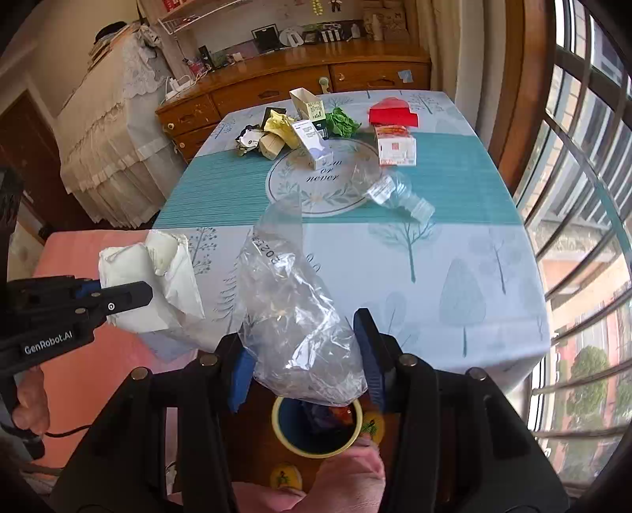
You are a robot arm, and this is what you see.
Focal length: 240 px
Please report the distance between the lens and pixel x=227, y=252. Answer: about 34.6cm
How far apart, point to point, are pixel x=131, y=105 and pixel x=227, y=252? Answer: about 119.2cm
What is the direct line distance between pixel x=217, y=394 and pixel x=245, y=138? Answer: about 46.5cm
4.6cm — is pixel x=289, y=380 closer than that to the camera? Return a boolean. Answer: false
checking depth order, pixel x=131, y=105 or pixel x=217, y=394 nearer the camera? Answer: pixel x=217, y=394
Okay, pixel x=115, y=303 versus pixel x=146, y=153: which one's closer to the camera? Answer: pixel x=115, y=303
